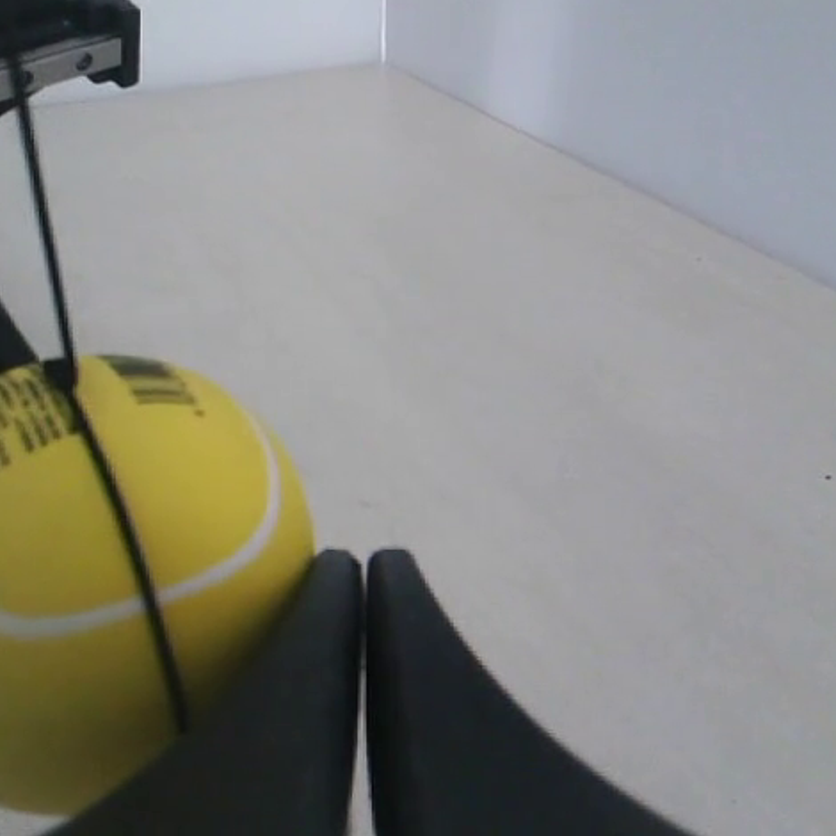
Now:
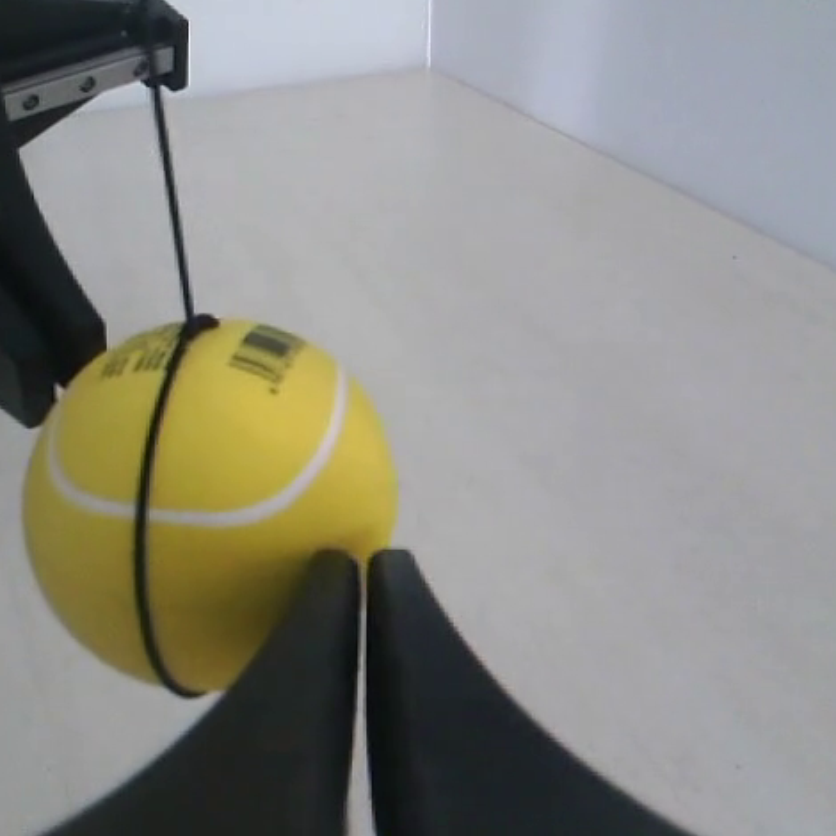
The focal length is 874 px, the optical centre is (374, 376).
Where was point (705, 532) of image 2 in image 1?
[688, 548]
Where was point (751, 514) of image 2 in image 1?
[733, 528]
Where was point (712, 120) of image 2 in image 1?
[675, 120]
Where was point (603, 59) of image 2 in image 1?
[564, 57]
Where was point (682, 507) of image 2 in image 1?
[663, 522]
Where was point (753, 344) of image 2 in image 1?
[724, 349]
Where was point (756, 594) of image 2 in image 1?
[744, 614]
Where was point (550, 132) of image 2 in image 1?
[509, 131]
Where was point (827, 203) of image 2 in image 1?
[792, 205]
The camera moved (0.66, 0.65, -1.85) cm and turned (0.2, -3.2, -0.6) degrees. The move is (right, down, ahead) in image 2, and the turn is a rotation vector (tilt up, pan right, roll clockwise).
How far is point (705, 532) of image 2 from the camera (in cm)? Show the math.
In image 1: (688, 548)
Lens distortion: small
With the camera's turn undone = (688, 548) rotated by (-0.2, 3.2, 0.6) degrees = (743, 559)
Disparity in x = 743 − 705 = 38 px
Pixels from centre = 743 − 374 = 369 px
Depth = (focal length × move right − pixels from centre × move ahead) / disparity = (874 × 0.66 − 369 × (-1.85)) / 38 = (576.84 − (-682.65)) / 38 = 1259.49 / 38 = 33.1 cm
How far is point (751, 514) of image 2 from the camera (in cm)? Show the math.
In image 1: (733, 528)
Lens distortion: small
With the camera's turn undone = (733, 528) rotated by (-0.2, 3.2, 0.6) degrees = (790, 539)
Disparity in x = 790 − 751 = 39 px
Pixels from centre = 790 − 374 = 416 px
Depth = (focal length × move right − pixels from centre × move ahead) / disparity = (874 × 0.66 − 416 × (-1.85)) / 39 = (576.84 − (-769.6)) / 39 = 1346.44 / 39 = 34.5 cm
